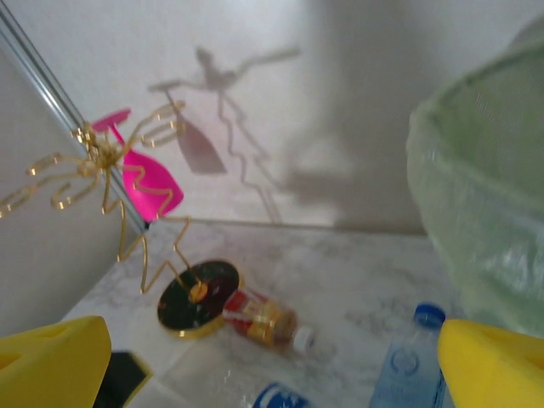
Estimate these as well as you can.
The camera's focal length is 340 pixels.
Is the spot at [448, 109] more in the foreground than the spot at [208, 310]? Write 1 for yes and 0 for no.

1

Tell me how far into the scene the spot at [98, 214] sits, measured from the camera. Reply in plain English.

80.3 cm.

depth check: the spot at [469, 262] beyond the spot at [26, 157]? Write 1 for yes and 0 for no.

0

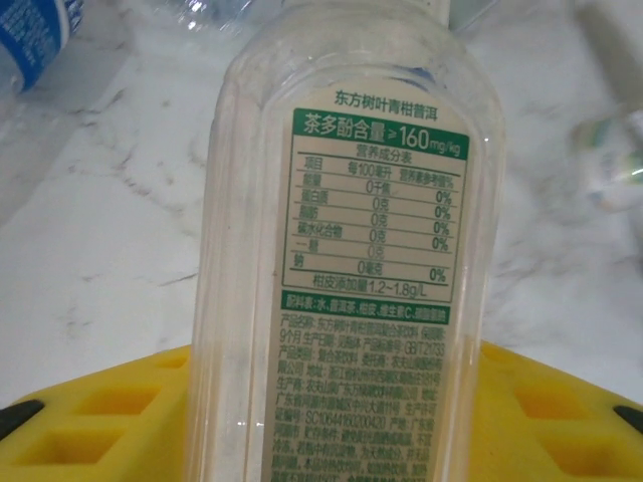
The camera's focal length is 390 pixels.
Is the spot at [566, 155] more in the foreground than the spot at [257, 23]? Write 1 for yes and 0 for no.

0

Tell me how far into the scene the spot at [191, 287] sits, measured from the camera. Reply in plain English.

18.8 cm.

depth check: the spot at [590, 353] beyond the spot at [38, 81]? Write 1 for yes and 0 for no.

1

